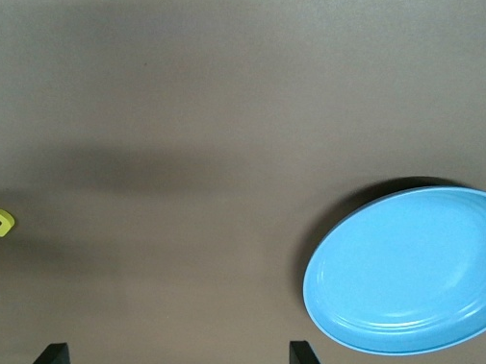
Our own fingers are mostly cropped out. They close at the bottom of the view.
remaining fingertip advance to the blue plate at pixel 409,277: 18.7 cm.
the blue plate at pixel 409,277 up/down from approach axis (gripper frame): 2.5 cm down.
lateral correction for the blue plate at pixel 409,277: Right.
